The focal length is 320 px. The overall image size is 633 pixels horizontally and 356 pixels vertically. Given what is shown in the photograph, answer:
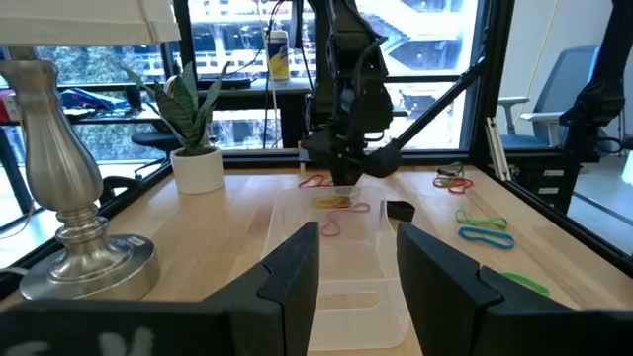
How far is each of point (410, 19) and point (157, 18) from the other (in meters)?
2.370

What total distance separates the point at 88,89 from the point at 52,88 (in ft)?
9.045

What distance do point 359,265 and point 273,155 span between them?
478 mm

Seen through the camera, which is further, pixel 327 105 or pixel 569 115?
pixel 569 115

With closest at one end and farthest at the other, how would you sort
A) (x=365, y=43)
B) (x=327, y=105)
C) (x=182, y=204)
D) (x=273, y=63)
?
(x=365, y=43), (x=182, y=204), (x=327, y=105), (x=273, y=63)

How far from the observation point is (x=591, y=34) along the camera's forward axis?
8.011 ft

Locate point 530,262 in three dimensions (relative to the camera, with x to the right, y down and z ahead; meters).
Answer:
(0.262, 0.101, 0.394)

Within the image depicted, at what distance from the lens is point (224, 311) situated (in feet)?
0.113

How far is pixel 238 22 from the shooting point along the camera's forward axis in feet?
8.893

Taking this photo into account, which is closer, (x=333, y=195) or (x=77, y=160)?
(x=77, y=160)

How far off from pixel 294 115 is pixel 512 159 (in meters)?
0.630

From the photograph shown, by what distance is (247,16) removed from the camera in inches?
106.49

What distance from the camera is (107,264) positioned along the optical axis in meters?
0.342

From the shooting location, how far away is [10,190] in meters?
2.745

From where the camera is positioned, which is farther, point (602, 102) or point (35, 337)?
point (602, 102)

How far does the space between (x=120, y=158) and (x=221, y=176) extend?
2.459 meters

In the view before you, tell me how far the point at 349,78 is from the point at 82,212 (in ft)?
1.216

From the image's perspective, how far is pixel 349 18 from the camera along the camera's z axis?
495 mm

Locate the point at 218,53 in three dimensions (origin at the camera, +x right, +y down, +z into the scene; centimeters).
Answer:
(-88.8, -111.8, 279.2)

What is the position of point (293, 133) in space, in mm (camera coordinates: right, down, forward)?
(-86, -156, 1051)

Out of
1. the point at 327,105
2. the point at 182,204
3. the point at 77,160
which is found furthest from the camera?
the point at 327,105

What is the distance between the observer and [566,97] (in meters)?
1.794

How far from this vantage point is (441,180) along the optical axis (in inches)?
26.07
